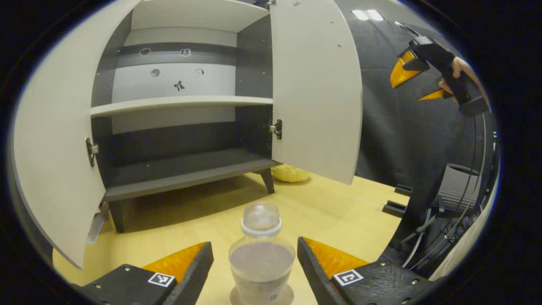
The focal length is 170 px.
How far from the camera would you say point (231,189) is? Roughly is fine.
The distance between the lens and point (231,189) is 568 mm.
How far from the camera would you say point (353,185) is? Roughly is fine.
The distance between the lens and point (353,185) is 614 mm.
How far from the camera would you say point (159,197) is? Roughly is fine.
The distance between the lens and point (159,197) is 456 mm.
How far from the camera would you say point (331,124) is? Roughly is fine.
The distance between the lens and point (331,124) is 339 mm.
How far from the camera would you say point (239,169) is? Roughly is fine.
The distance between the lens and point (239,169) is 427 mm.
How far from the camera would you say point (134,62) is? Roughly is fine.
The distance between the lens and point (134,62) is 355 mm.
